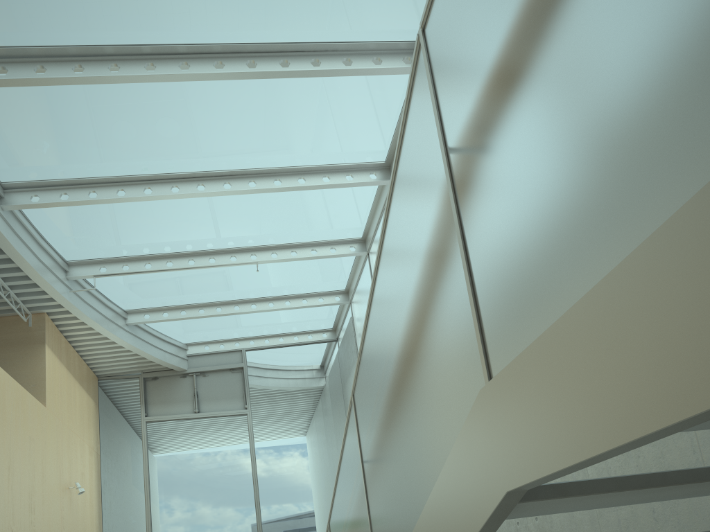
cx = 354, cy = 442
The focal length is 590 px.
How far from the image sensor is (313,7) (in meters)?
5.10

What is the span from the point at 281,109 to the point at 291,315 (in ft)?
17.2

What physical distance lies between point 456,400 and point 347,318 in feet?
32.1

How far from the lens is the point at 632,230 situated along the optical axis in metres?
0.82

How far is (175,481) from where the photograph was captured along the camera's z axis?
11042mm

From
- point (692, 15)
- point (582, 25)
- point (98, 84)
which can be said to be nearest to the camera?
point (692, 15)

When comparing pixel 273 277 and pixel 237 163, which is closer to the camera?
pixel 237 163

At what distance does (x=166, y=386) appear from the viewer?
11.5 meters

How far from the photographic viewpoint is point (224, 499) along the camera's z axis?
1111 cm

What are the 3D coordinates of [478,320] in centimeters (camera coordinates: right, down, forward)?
(28, -28, 136)

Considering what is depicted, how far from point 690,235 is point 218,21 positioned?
572 centimetres

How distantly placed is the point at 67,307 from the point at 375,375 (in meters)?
7.32

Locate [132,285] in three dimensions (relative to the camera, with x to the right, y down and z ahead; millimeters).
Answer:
(-3434, -2423, 9074)

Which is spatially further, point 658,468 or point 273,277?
point 273,277

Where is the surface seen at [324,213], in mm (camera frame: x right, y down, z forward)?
(-418, -3169, 8163)

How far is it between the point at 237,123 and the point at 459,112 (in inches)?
225

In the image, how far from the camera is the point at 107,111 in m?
5.76

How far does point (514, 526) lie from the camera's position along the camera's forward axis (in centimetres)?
477

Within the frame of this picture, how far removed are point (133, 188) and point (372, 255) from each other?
3447mm

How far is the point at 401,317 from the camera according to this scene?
1.98m

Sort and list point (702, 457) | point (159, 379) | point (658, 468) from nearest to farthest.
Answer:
point (702, 457)
point (658, 468)
point (159, 379)

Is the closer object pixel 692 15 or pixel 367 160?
pixel 692 15

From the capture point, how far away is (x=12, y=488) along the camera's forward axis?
22.0 ft
